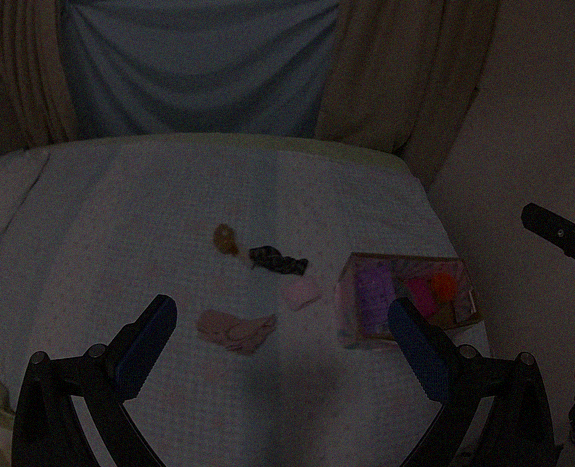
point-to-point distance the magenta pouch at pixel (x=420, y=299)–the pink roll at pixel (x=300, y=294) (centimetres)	27
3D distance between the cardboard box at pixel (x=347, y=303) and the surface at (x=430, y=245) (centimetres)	39
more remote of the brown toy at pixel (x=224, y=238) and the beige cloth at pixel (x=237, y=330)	brown toy
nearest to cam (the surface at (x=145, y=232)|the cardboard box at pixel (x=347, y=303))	cardboard box at pixel (x=347, y=303)
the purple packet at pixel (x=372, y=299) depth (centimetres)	48
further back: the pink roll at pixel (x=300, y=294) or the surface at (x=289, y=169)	surface at (x=289, y=169)
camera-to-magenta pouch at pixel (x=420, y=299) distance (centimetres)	49
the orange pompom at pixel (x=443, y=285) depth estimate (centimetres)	51
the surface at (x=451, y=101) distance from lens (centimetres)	71
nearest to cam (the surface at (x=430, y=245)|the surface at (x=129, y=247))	surface at (x=129, y=247)
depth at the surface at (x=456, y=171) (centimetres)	84
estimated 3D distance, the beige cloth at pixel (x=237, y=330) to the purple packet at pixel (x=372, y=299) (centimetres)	27
